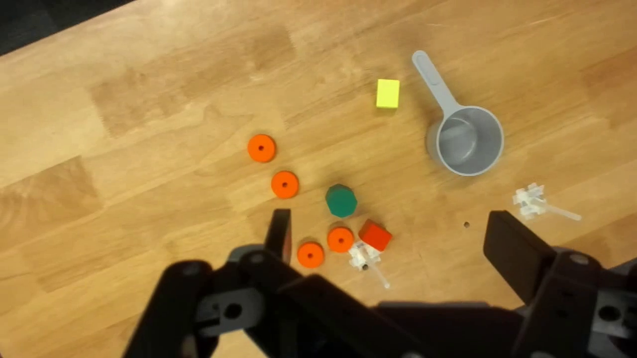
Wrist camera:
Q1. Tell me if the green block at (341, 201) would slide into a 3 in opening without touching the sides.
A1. Yes.

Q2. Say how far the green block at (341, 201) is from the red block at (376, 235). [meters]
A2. 0.068 m.

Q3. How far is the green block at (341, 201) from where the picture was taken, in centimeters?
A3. 47.1 cm.

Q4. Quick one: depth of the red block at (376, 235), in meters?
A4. 0.486 m.

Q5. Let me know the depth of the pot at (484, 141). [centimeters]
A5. 49.0 cm.

